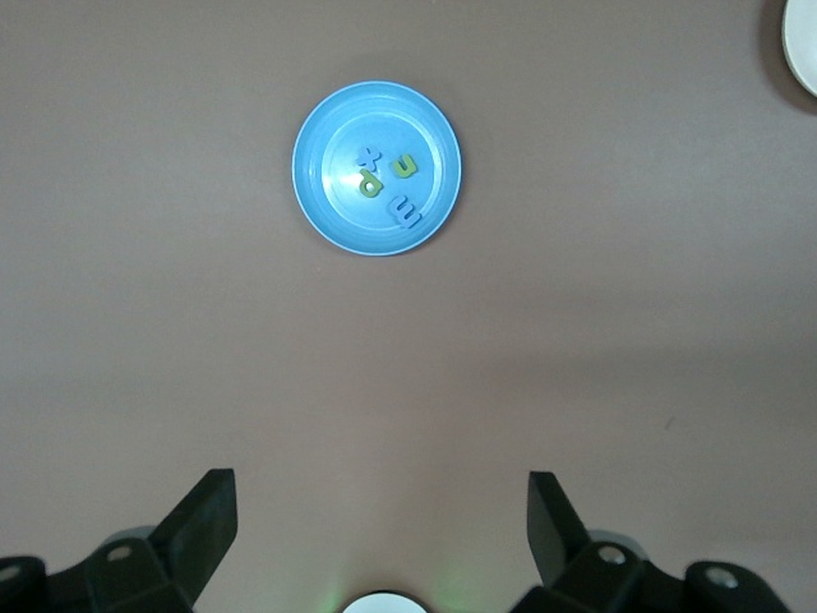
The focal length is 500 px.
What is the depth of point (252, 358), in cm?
64.7
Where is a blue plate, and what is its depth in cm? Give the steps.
Position in the image: (375, 156)
Edges: (376, 82), (376, 254)
Size in the image = 254 - 82 = 172 px
Real size ≈ 19.8 cm
Depth = focal length * real size / size in the image = 500 * 19.8 / 172 = 57.6 cm
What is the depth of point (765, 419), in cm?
64.2
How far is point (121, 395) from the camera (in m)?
0.66
